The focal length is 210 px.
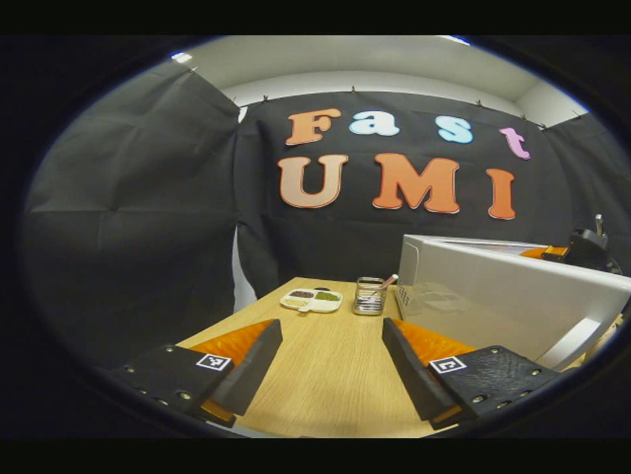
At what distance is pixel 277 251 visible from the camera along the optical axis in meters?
1.070

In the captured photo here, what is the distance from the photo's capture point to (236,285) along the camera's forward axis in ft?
3.636

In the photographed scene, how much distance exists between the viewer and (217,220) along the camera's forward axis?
925 millimetres

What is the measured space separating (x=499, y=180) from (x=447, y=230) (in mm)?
406

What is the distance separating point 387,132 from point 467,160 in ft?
1.333

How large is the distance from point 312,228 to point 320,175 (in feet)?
0.917

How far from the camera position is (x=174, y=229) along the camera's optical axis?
683 millimetres

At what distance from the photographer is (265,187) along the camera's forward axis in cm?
106.9

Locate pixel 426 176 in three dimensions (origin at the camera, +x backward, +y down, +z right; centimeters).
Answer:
(-78.6, -30.4, 47.5)

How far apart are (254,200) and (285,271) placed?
45.4 centimetres

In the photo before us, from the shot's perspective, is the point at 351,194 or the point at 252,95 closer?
the point at 351,194

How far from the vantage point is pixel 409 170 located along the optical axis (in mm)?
809

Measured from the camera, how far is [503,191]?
2.156 ft

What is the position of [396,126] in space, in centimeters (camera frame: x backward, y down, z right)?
(-81.7, -60.3, 37.2)

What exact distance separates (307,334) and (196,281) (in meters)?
0.634

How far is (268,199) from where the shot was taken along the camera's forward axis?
3.420ft

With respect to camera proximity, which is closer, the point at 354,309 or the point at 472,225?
the point at 354,309

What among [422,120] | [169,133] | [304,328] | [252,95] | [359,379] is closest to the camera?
[359,379]

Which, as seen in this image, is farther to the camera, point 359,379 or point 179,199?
point 179,199

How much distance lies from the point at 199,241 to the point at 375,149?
914 millimetres

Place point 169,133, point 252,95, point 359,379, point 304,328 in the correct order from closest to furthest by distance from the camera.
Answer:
point 359,379 → point 304,328 → point 169,133 → point 252,95

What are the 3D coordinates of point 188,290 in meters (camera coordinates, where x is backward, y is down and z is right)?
(-0.762, 0.256, -0.550)

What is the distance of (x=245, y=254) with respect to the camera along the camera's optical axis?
3.522 ft
